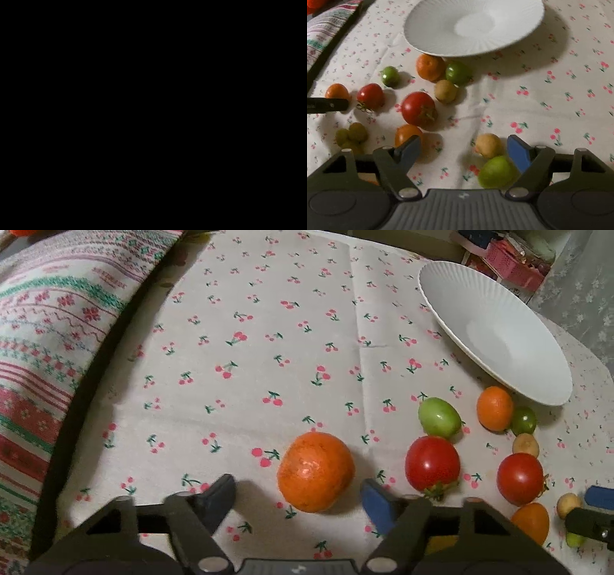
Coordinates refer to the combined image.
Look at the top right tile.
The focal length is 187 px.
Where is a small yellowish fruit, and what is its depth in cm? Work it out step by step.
Position in the image: (488, 145)
Edge pixels: (475, 149), (501, 141)
Apparent size = √((501 − 475)² + (149 − 141)²) = 27 px
Physical size ≈ 2.6 cm
Depth = focal length × physical size ÷ apparent size = 187 × 2.6 ÷ 27 = 18.0 cm
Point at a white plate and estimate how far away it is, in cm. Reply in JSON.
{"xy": [439, 35], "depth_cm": 27.2}
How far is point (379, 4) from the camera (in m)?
0.440
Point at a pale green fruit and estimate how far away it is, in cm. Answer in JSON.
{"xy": [496, 171], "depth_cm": 14.8}
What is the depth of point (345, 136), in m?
0.208
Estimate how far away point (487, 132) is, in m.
0.191
